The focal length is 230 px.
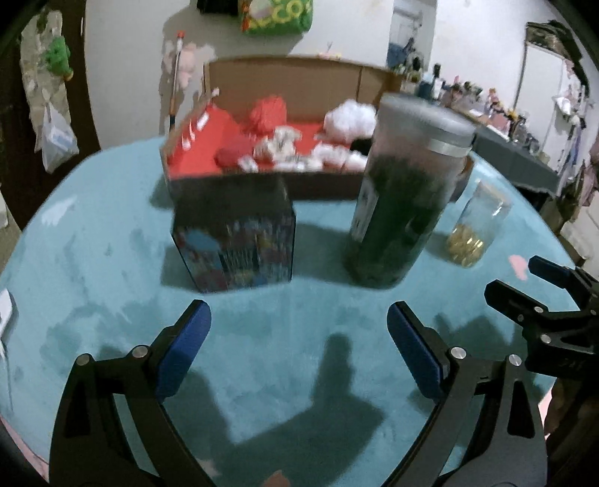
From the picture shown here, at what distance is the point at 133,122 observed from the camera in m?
0.950

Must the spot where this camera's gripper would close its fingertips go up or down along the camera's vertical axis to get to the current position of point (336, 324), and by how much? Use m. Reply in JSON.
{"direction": "down", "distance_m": 0.020}

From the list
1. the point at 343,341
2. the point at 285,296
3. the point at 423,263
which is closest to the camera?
the point at 343,341

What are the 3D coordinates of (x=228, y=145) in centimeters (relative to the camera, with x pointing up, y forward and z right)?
(11.5, 25.7, -8.4)

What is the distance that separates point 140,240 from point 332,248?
17.5 cm

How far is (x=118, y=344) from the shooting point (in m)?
0.111

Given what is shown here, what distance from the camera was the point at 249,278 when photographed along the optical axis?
14.3cm

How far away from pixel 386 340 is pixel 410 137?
0.398 feet

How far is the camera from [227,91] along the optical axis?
33.6 cm

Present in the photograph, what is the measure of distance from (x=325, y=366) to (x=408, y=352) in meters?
0.058

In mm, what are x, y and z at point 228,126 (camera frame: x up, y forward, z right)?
(191, 346, -117)

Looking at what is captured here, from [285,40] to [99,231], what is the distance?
1155 millimetres

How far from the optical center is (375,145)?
0.364 feet

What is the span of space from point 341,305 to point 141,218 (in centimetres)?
21.0

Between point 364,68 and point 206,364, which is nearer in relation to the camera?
point 206,364

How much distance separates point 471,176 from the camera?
34.4 centimetres

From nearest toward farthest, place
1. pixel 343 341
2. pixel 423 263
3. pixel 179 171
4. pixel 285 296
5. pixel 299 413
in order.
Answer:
pixel 299 413 < pixel 343 341 < pixel 285 296 < pixel 423 263 < pixel 179 171

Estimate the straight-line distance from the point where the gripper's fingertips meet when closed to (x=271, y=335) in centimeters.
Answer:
3.0

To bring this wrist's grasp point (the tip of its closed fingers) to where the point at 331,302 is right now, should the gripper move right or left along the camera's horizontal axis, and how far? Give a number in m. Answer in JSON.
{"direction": "right", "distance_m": 0.023}

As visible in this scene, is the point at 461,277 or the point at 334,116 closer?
the point at 461,277

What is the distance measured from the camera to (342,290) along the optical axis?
16.1cm

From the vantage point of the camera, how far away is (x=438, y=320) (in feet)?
0.470

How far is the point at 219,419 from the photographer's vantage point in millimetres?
93

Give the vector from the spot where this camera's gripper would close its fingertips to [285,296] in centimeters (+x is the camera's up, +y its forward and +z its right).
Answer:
(-0.4, 2.4, -0.8)

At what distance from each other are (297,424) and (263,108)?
38.7 cm

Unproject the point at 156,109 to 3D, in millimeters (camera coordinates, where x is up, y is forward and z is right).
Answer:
(709, 939, -770)

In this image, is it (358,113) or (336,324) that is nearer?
(336,324)
